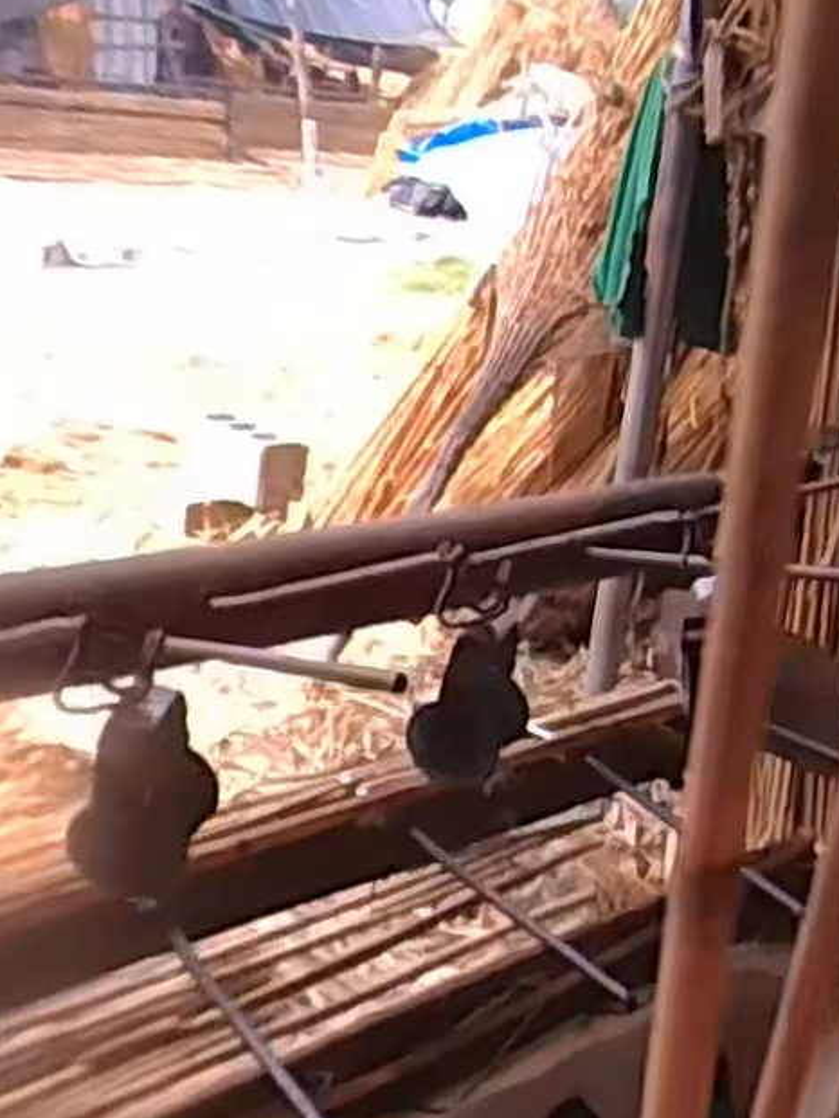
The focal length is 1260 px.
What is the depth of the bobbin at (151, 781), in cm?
49.8
